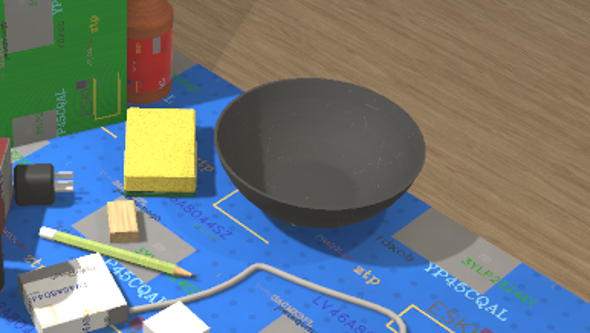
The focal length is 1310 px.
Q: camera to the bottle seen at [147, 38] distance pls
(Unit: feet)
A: Close to 4.1 feet.
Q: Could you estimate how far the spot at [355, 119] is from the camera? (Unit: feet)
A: 4.1 feet.
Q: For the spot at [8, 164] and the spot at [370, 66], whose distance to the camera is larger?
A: The spot at [370, 66] is deeper.
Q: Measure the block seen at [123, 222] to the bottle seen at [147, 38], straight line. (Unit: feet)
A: Somewhere around 0.7 feet.
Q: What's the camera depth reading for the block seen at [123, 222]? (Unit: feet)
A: Its depth is about 3.8 feet.
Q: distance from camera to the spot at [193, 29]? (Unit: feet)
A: Roughly 9.5 feet from the viewpoint.
